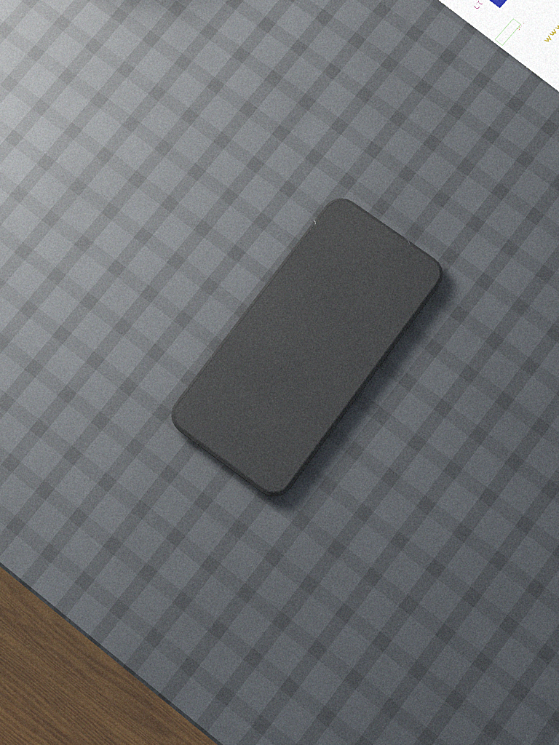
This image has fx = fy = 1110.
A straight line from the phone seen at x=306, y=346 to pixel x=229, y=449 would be 6.3 centimetres long.
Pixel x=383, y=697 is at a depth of 52.5 centimetres.
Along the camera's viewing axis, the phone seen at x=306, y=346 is 54.8 centimetres out.
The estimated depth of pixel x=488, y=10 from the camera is 58.7 centimetres.
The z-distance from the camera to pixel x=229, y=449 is 53.9 centimetres.
